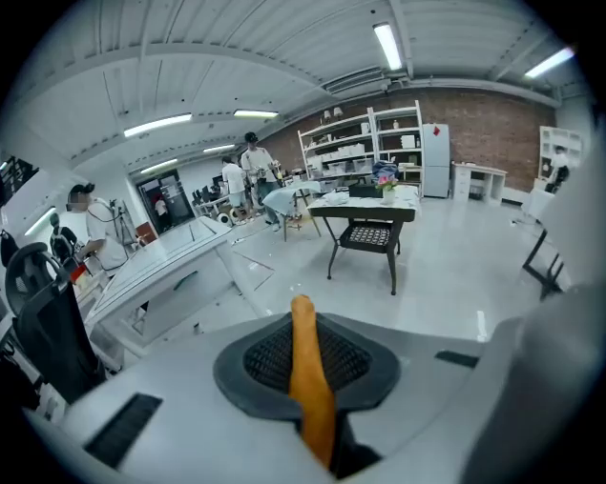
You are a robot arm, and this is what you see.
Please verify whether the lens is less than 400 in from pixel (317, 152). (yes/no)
yes

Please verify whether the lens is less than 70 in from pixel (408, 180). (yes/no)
no

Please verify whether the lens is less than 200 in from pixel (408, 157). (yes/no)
yes

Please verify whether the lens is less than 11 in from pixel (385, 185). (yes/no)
no

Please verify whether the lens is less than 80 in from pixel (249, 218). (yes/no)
no

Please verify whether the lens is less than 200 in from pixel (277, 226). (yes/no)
yes

